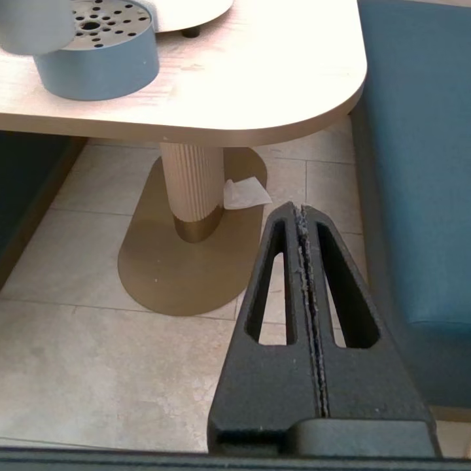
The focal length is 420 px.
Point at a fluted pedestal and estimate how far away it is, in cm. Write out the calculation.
Pixel: (192, 190)
Edges: (168, 193), (223, 190)
Size in pixels = sqrt((223 - 168)**2 + (193 - 190)**2) = 55 px
Actual size ~ 15.7 cm
Depth = focal length * actual size / size in pixels = 420 * 15.7 / 55 = 119.9 cm
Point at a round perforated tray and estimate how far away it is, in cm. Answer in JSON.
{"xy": [104, 49], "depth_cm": 36.7}
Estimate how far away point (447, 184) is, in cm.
76.3
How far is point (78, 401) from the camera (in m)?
0.937
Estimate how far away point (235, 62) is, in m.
0.443
